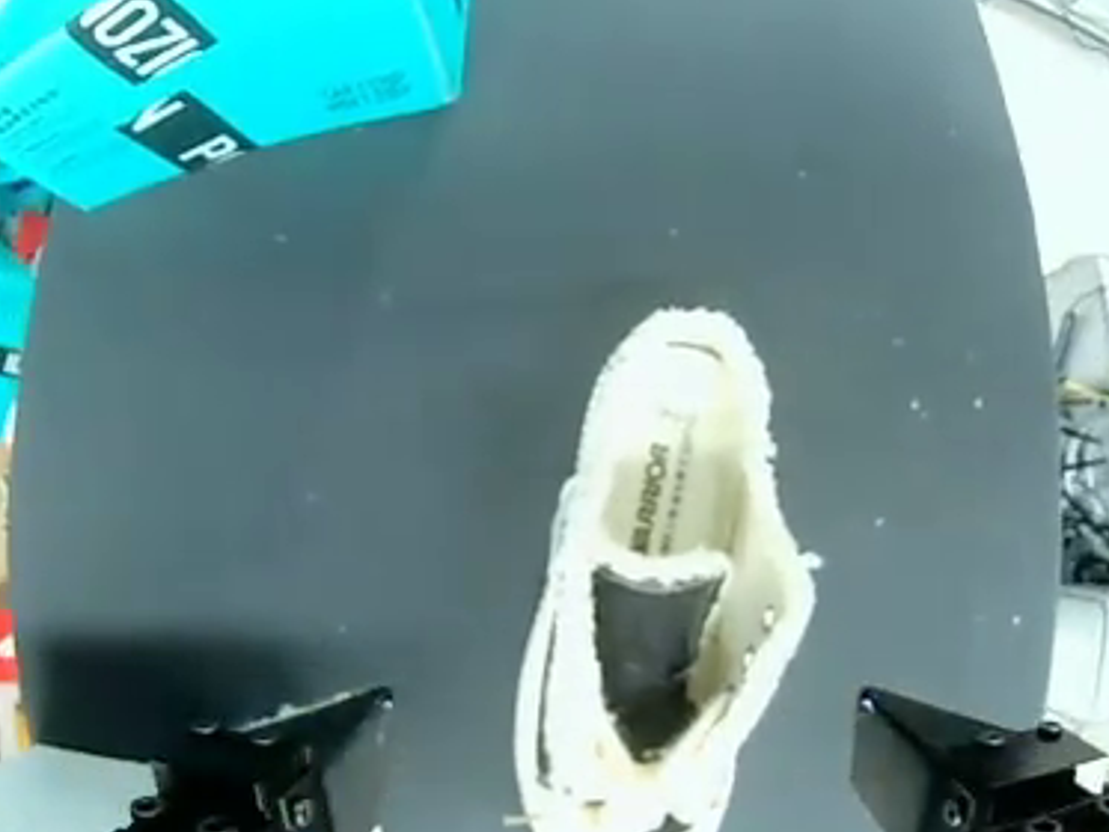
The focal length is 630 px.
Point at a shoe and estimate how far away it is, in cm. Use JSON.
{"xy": [676, 601], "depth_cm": 21.2}
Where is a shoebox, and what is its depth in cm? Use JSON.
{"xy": [245, 28], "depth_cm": 18.6}
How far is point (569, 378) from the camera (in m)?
0.294
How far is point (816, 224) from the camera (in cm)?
30.4
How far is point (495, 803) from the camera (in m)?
0.284
